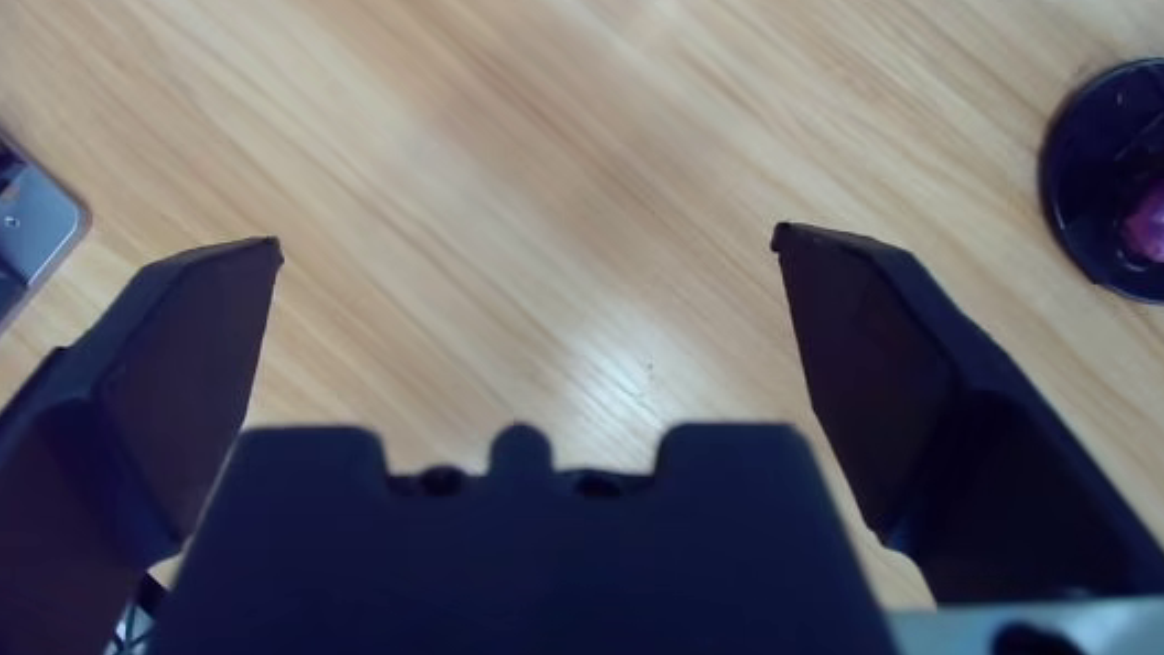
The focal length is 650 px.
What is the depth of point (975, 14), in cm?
29.8
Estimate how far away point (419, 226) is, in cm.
30.6
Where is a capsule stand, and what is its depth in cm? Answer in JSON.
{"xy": [1134, 186], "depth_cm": 27.1}
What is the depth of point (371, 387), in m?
0.305
